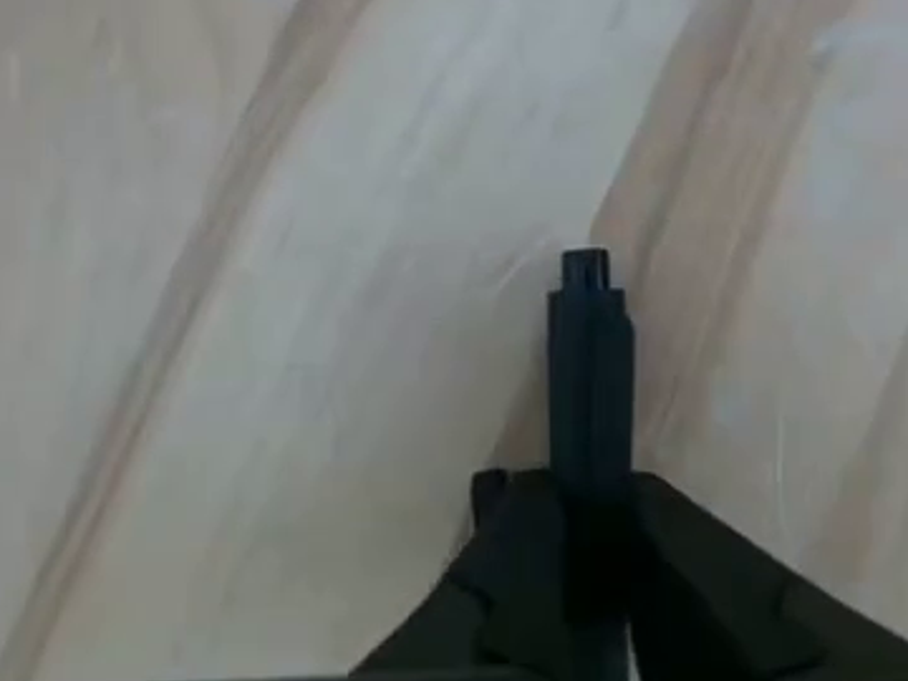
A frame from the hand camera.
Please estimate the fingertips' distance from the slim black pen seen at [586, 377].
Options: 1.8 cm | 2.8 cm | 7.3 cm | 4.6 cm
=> 2.8 cm
